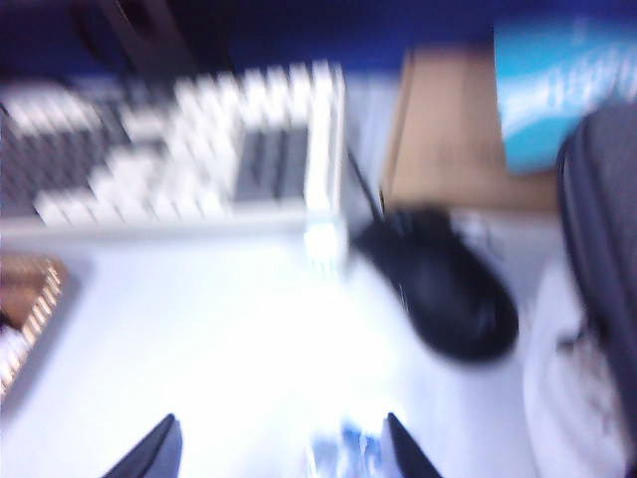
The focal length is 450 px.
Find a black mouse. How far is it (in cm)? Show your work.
Location: (443, 288)
Edges: (391, 212), (497, 359)
Size in pixels = sqrt((497 - 391)^2 + (359 - 212)^2) = 181 px
True size ≈ 11.3 cm
Distance = focal length * true size / size in pixels = 450 * 11.3 / 181 = 28.1 cm
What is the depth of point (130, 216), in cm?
35.1
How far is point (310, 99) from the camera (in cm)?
36.4
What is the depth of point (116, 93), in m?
0.415
